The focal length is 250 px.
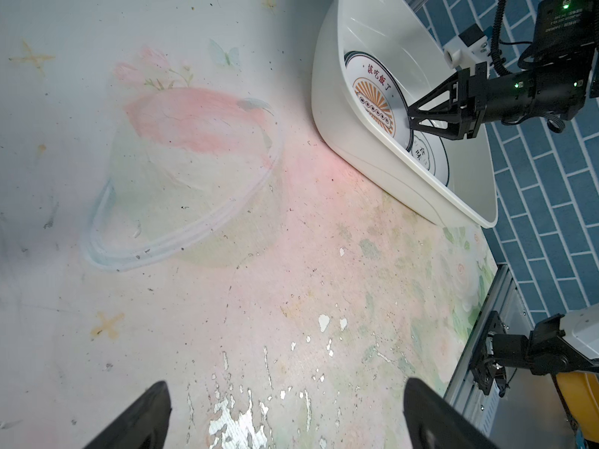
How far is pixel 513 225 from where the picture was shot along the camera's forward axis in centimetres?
73.4

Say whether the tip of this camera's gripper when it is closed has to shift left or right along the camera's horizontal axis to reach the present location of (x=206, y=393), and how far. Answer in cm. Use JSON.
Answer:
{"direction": "left", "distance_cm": 8.2}

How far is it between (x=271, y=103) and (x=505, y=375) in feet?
2.438

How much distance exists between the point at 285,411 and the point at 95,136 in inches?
12.31

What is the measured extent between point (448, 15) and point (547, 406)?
3.335 feet

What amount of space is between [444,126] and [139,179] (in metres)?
0.496

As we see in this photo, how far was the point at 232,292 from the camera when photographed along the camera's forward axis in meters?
0.258

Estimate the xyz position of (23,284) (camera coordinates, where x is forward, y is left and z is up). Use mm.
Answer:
(168, 198, -40)

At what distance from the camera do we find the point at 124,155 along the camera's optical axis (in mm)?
228

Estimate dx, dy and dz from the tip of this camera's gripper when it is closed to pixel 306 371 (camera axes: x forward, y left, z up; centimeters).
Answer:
(19.6, -1.2, -10.7)

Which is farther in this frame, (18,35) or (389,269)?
(389,269)

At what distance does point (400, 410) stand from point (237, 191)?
1.230 ft

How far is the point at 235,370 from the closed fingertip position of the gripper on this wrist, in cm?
18.0

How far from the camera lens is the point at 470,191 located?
1.852 feet

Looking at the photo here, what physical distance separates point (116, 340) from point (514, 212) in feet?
3.001

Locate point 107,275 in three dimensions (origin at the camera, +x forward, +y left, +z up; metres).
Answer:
(0.199, 0.159, -0.040)

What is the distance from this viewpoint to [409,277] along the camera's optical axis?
0.455 meters

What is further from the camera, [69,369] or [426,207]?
[426,207]

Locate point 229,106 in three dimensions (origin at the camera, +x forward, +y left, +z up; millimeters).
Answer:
(309, 86, 133)

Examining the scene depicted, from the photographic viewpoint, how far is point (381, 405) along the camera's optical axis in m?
0.347

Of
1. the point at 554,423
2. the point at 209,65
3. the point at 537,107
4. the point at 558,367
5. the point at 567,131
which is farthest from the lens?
the point at 554,423

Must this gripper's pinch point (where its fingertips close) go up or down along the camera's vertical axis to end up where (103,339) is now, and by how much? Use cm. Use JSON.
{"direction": "down", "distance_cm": 3.0}

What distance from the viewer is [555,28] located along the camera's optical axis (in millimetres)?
331

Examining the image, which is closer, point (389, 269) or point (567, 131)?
point (389, 269)

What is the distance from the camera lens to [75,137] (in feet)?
0.685

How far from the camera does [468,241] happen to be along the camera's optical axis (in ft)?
2.094

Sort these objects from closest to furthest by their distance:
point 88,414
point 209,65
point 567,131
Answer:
point 88,414 → point 209,65 → point 567,131
